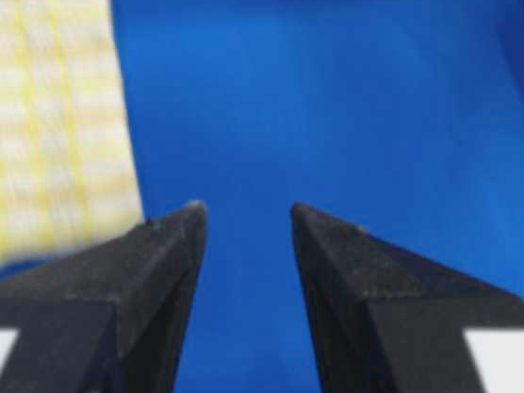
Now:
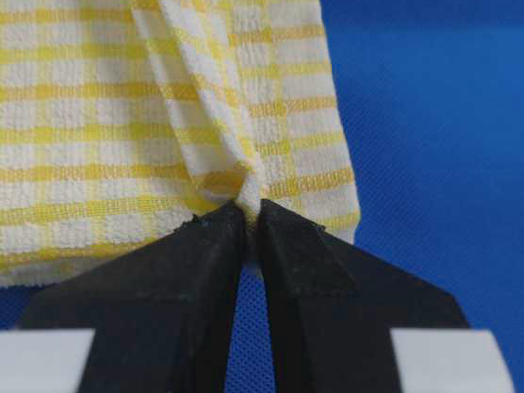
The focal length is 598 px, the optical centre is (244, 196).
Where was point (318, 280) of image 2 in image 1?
on the gripper
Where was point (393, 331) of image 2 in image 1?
on the gripper
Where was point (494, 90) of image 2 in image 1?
[249, 77]
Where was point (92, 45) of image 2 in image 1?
out of view
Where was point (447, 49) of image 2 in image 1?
[206, 41]
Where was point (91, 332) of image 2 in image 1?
on the gripper
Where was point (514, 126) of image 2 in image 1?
[266, 111]
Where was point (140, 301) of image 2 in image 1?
on the gripper
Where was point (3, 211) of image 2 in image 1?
out of view
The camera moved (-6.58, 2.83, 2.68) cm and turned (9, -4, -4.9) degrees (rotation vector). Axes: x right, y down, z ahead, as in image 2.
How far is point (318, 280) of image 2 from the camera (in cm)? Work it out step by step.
Same point in image 1: it moves with the camera, so can't triangulate
Depth by eye ≈ 10.1 cm
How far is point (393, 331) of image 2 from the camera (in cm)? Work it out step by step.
Same point in image 1: it moves with the camera, so can't triangulate
Depth by eye ≈ 8.7 cm
